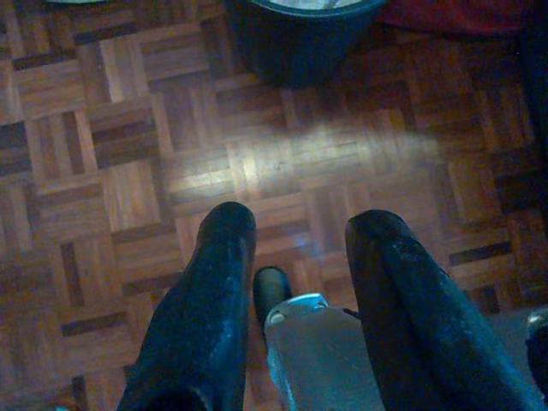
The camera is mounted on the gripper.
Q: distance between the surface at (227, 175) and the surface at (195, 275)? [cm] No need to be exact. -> 60 cm
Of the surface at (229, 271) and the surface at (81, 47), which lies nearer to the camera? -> the surface at (229, 271)
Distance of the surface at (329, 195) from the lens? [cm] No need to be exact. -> 65 cm
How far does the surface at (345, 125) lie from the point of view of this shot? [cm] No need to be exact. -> 66 cm
